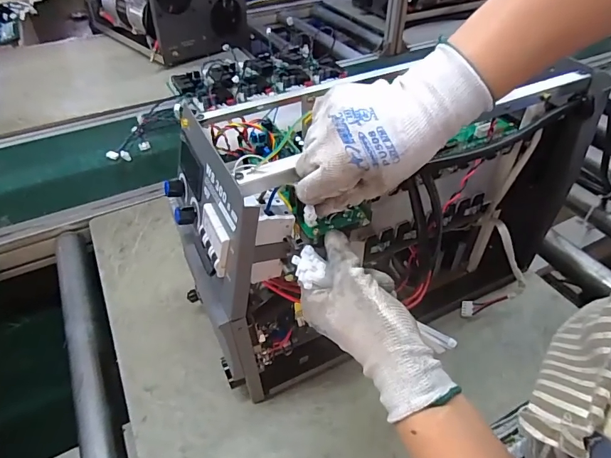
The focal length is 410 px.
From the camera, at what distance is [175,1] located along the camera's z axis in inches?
45.08

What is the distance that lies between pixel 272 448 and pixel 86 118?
2.982 feet

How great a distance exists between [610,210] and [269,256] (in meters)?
0.719

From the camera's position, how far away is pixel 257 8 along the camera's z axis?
1.695m

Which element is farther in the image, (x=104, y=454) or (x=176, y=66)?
(x=176, y=66)

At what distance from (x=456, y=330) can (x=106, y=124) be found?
0.899 metres

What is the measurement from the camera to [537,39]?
0.289 m

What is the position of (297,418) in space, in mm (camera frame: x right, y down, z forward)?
(-9, 224, 489)

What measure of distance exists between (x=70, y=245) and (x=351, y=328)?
61.3cm

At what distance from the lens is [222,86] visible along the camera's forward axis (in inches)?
36.46

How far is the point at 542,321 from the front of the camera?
0.584 m

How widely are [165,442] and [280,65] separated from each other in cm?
88.8

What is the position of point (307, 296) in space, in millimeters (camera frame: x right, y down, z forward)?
(2, 54, 334)

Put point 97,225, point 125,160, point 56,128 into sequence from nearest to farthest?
point 97,225, point 125,160, point 56,128

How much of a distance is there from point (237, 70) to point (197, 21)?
34.2 centimetres

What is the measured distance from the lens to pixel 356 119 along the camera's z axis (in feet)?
0.942

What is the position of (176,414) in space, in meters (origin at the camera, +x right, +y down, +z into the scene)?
(-0.155, 0.223, 0.493)

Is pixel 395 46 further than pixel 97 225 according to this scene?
Yes

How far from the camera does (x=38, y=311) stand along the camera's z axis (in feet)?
4.844

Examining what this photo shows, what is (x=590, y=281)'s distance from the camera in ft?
2.177

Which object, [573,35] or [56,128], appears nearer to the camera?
[573,35]

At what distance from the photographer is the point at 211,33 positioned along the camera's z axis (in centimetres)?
130.3

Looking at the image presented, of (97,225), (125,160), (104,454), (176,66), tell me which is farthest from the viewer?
(176,66)
